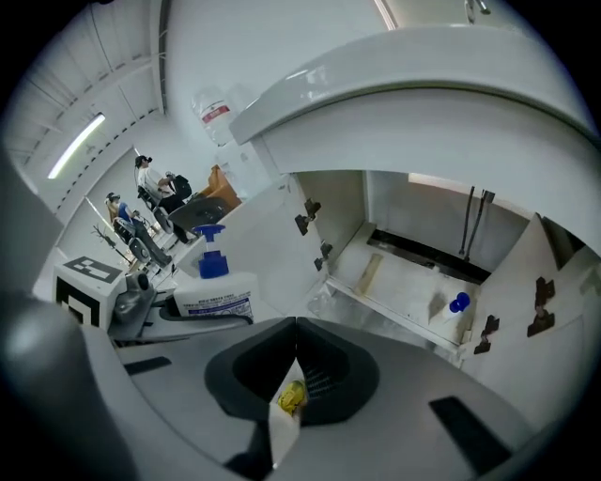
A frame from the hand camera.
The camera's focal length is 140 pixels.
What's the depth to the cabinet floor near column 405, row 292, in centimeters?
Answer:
Approximately 41 centimeters.
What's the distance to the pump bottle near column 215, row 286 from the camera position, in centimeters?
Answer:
Approximately 12 centimeters.
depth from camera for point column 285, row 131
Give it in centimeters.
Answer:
Approximately 19 centimeters.
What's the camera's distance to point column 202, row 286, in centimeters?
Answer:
Approximately 11 centimeters.
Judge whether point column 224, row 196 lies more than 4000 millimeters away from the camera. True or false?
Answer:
False.
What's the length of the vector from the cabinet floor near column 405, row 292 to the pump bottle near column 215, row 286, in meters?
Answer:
Approximately 0.55 meters.
